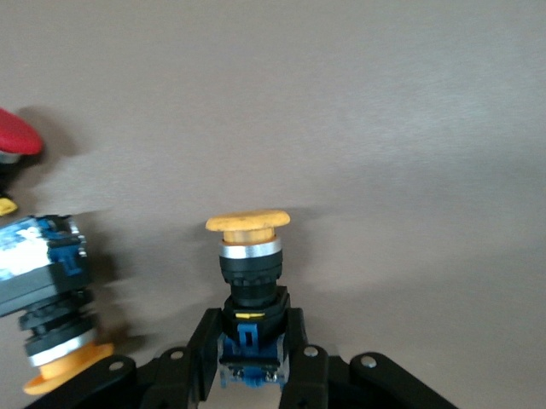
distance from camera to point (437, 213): 6.9 inches
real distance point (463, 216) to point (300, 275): 3.6 inches
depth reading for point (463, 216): 6.9 inches
